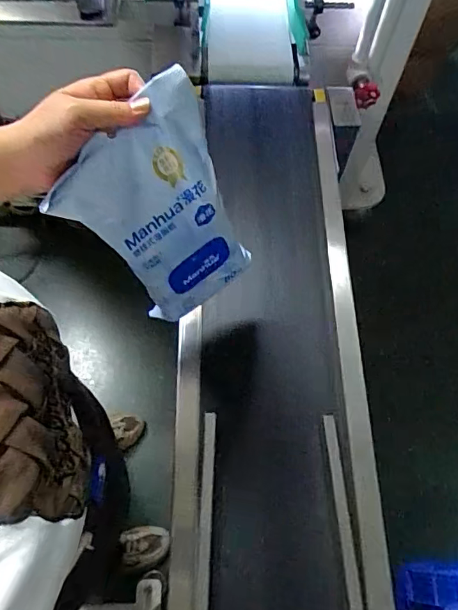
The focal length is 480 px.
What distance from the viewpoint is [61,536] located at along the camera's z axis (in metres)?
0.267

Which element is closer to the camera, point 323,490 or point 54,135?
point 54,135

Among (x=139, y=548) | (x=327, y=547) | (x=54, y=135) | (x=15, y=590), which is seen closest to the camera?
(x=15, y=590)

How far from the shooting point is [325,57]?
39.91 inches

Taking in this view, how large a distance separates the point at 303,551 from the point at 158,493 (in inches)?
32.53

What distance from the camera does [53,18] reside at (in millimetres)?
917

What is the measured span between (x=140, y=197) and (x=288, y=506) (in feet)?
1.388

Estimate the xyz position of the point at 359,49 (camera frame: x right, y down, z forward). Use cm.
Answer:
(29.8, -58.4, 109.0)

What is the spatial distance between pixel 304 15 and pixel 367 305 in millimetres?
1951

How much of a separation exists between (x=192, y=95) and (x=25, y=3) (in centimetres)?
75.6

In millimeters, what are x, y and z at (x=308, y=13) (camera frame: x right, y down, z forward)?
(152, -557, 913)

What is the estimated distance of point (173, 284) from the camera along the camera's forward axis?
19.13 inches

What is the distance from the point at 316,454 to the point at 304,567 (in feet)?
0.428

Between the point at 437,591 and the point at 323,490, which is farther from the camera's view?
the point at 437,591

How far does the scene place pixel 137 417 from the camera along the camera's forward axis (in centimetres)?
142.1

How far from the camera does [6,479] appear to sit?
0.831 feet

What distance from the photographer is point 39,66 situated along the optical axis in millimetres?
1011

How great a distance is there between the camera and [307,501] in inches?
23.44

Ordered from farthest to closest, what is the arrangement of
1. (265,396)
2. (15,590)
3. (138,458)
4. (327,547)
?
1. (138,458)
2. (265,396)
3. (327,547)
4. (15,590)

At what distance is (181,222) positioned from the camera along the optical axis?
1.419ft

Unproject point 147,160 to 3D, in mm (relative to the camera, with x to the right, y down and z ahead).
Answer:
(-67, -119, 394)

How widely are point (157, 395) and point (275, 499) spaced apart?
907 mm

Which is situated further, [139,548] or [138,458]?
[138,458]
